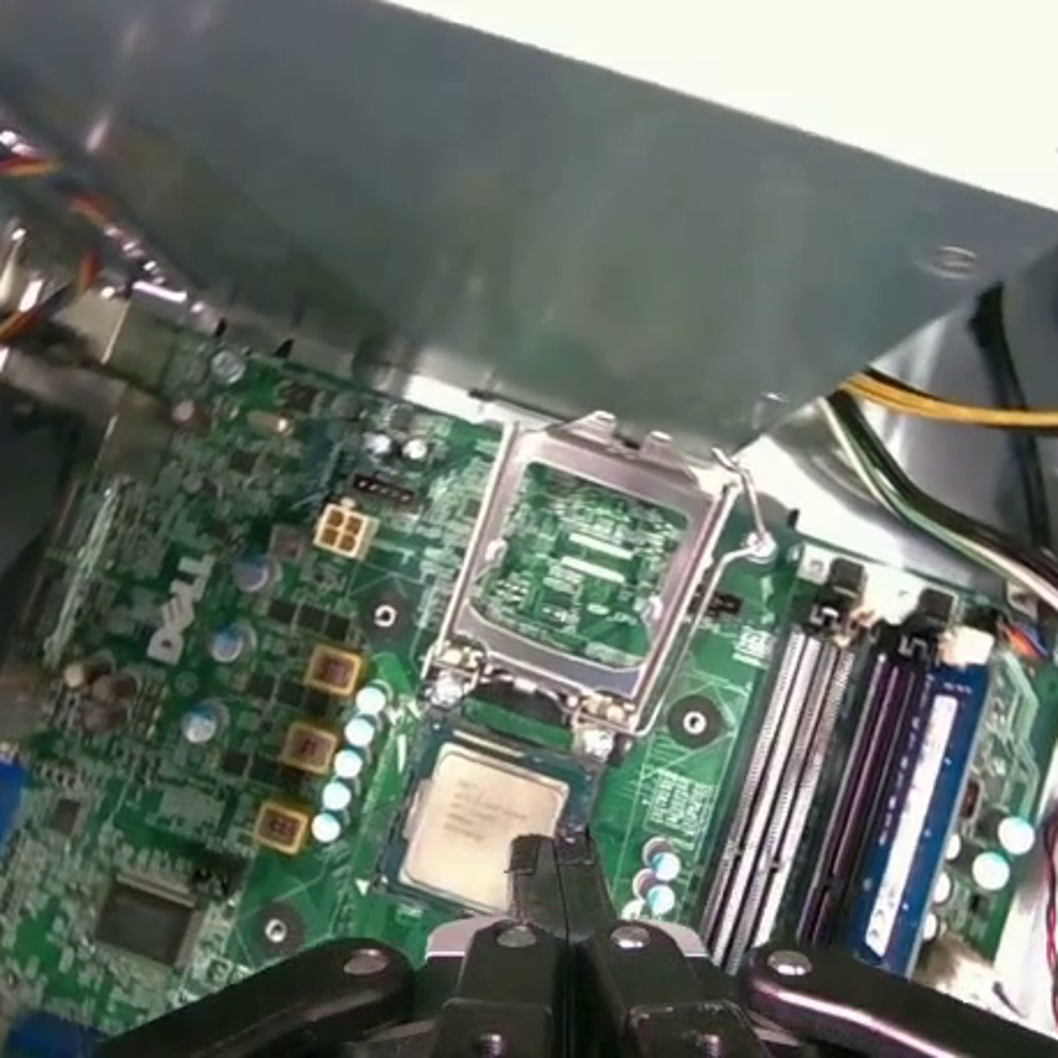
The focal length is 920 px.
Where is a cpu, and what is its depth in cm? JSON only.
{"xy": [486, 825], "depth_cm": 20.4}
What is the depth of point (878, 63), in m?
0.076
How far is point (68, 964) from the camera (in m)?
0.208
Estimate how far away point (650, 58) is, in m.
0.076
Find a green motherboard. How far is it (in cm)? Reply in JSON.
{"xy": [179, 712], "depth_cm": 21.3}
